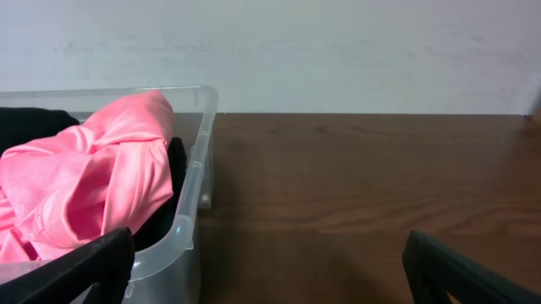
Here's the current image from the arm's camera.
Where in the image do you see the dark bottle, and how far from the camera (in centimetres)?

No dark bottle in view

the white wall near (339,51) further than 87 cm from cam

Nope

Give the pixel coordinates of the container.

(183,228)

